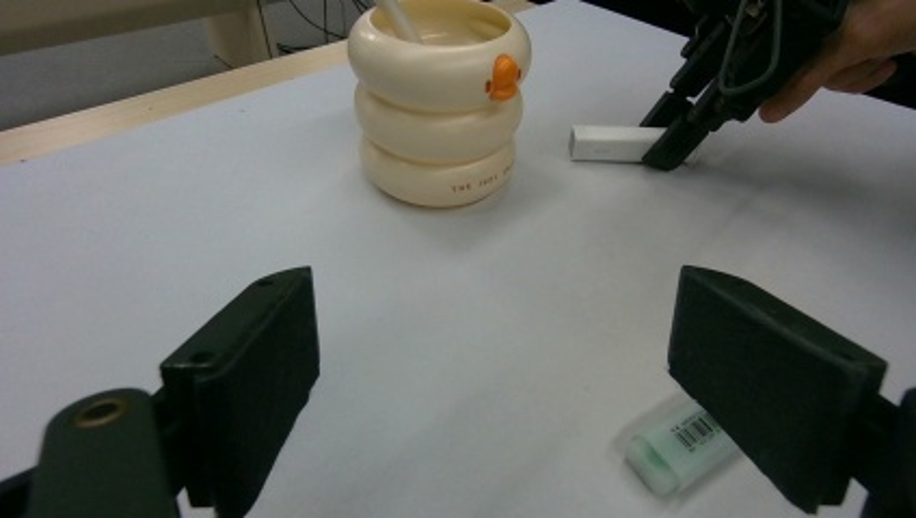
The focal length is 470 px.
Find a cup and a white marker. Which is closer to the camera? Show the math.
Cup: pixel (441, 102), depth: about 23.8 cm
White marker: pixel (614, 145), depth: about 32.8 cm
Comparison: 23.8 < 32.8
Answer: cup
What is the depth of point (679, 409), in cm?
19.3
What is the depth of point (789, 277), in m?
0.27
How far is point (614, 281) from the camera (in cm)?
26.0
